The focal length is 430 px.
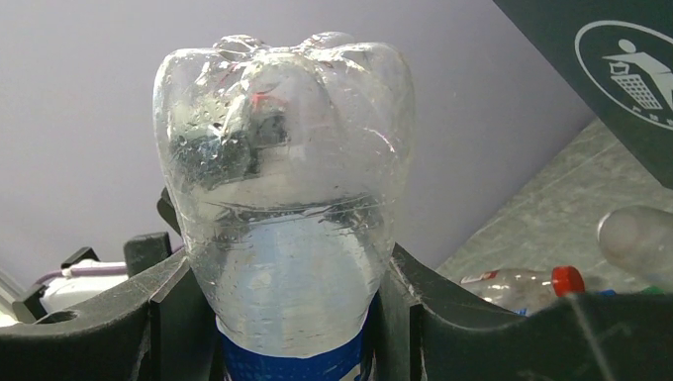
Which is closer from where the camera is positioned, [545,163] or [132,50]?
[132,50]

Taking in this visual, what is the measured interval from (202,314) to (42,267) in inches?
28.73

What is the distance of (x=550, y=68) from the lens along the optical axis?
2.568 ft

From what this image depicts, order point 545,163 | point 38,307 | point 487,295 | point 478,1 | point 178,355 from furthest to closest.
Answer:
point 545,163, point 478,1, point 487,295, point 38,307, point 178,355

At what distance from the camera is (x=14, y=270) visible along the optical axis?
67.6 cm

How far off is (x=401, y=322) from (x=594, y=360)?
0.060 m

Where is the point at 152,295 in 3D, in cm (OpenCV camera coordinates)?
(-3.7, 2.1, 8.5)

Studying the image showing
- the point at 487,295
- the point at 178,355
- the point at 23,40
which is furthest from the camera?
the point at 23,40

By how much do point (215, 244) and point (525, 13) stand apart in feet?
1.437

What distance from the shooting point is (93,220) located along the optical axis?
686 mm

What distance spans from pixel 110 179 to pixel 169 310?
2.239 feet

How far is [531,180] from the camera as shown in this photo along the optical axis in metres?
0.774

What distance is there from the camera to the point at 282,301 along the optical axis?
4.03 inches

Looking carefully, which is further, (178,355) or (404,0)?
(404,0)

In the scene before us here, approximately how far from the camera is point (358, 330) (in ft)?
0.375

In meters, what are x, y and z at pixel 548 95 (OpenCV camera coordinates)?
(0.382, -0.172, 0.789)

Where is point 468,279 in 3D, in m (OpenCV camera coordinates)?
(0.177, 0.120, 0.589)

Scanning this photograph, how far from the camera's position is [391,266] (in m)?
0.108

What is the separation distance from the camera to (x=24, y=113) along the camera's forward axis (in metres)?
0.648

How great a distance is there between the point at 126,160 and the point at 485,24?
65.3 cm

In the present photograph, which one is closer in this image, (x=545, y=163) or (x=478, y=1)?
(x=478, y=1)

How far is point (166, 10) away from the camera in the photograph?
0.663 m

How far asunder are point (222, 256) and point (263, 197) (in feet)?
0.065
